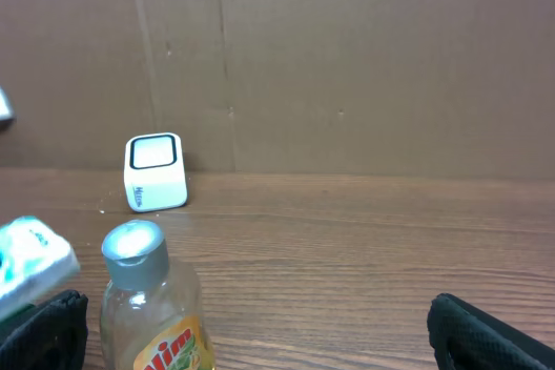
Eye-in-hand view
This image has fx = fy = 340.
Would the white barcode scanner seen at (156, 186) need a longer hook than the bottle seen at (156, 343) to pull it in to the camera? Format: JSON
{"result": "yes"}
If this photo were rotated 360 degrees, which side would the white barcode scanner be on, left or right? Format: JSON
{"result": "left"}
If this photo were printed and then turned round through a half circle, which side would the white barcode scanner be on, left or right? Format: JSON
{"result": "right"}
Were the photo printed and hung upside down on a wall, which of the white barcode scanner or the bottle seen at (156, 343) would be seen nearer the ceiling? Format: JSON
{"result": "the bottle"}
